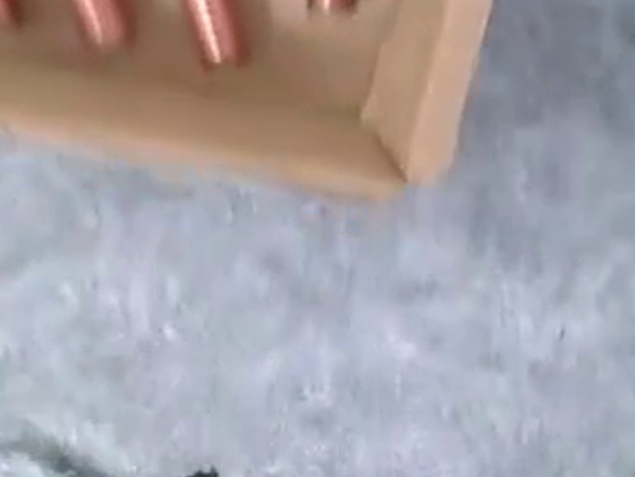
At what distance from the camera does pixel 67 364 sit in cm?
19.4

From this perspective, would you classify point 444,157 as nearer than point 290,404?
Yes

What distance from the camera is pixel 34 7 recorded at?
0.185 m

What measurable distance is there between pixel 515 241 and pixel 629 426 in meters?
0.043

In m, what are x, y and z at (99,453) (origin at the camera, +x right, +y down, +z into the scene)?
(-0.044, 0.043, 0.197)

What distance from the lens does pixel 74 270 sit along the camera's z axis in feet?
0.627

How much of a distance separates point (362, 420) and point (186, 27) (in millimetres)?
80

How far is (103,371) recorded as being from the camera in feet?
0.637

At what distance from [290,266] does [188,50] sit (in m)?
0.043

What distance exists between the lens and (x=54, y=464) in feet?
0.651

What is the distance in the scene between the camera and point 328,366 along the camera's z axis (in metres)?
0.191

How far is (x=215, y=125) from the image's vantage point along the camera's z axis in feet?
0.544

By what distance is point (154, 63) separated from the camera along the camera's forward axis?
186 mm

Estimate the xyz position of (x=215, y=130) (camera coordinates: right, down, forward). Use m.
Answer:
(-0.017, -0.017, 0.165)

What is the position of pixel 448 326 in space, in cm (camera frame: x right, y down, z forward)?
(2.5, 1.7, 18.8)

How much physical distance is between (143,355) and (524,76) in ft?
0.286

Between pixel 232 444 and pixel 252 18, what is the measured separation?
0.080 metres

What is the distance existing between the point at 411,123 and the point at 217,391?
7.0 cm

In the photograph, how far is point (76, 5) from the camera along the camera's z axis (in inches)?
7.03
